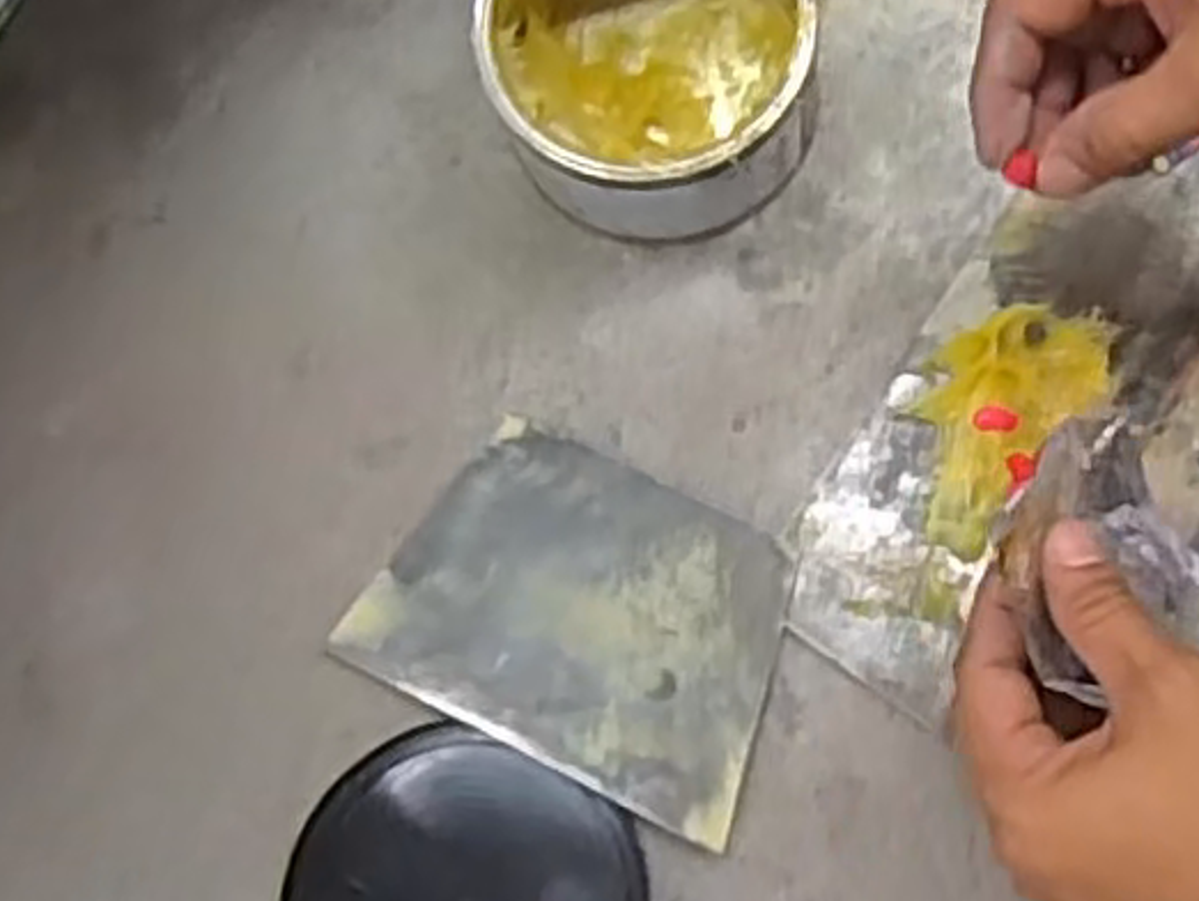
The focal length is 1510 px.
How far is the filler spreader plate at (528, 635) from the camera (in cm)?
50.3
